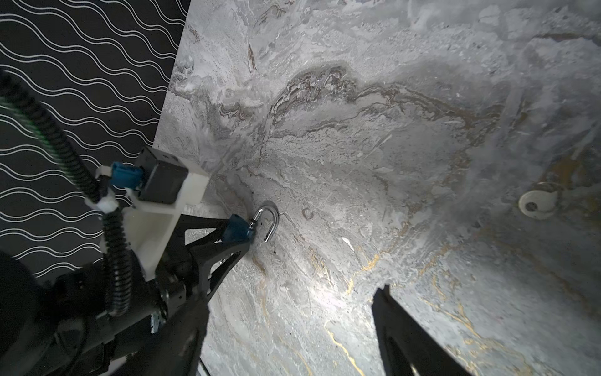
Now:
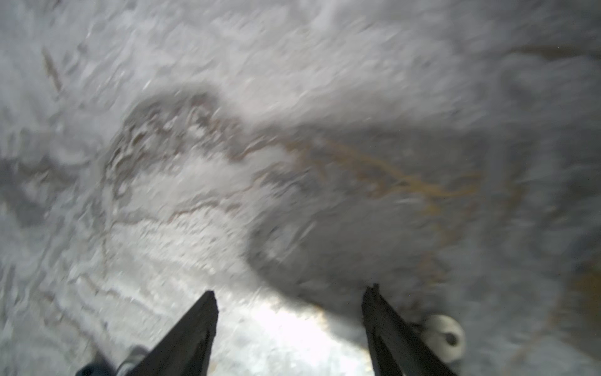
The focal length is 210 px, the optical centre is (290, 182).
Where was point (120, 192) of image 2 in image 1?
[277, 120]
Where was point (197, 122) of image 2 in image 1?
[331, 82]
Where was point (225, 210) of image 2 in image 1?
[338, 129]
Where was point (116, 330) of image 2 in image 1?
[258, 195]
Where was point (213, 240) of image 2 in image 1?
[327, 145]
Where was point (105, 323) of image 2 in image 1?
[252, 192]
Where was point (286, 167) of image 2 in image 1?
[379, 105]
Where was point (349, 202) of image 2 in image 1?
[414, 124]
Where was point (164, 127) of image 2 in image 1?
[311, 85]
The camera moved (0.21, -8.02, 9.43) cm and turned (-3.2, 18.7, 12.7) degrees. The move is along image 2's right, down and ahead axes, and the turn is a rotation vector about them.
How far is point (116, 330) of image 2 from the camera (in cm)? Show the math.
In image 1: (258, 195)
Lens distortion: small, but non-square pixels can throw off triangulation
Depth ≈ 15.2 cm
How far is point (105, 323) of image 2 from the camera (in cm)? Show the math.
In image 1: (252, 192)
Lens distortion: small, but non-square pixels can throw off triangulation
Depth ≈ 15.6 cm
